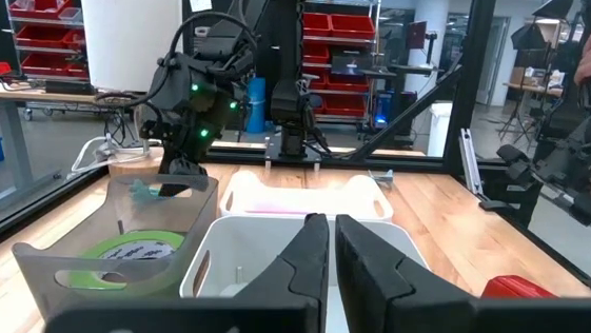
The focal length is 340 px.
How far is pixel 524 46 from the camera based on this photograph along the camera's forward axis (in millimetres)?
4053

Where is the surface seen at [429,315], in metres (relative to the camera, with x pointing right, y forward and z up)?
(0.018, 0.045, -0.020)

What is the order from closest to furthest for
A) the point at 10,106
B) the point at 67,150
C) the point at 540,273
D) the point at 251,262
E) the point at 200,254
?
the point at 200,254 < the point at 251,262 < the point at 540,273 < the point at 10,106 < the point at 67,150

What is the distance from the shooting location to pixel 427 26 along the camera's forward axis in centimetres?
370.2

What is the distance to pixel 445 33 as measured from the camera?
3.69 m

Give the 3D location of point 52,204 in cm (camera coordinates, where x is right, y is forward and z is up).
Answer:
(-37.6, 52.8, -6.0)

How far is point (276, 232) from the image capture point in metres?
0.36

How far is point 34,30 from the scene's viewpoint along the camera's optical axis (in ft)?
14.63

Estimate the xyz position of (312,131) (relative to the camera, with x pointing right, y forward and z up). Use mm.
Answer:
(37, 748, 77)

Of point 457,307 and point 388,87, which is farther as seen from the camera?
point 388,87

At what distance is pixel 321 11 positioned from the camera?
14.849 ft

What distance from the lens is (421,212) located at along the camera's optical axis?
0.57 m

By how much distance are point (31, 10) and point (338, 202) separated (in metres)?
5.54

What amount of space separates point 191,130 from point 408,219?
14.32 inches

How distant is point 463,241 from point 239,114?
15.10 inches

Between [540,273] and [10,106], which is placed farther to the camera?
[10,106]

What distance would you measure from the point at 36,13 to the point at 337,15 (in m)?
3.81

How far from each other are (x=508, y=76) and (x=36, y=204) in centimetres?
498.8

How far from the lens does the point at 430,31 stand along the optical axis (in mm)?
3826

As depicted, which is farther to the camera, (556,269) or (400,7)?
(400,7)

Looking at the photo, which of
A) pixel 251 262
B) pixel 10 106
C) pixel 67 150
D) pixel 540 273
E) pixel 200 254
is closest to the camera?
pixel 200 254

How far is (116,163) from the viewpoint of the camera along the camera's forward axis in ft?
2.10

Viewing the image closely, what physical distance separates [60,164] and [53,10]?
257.7 cm
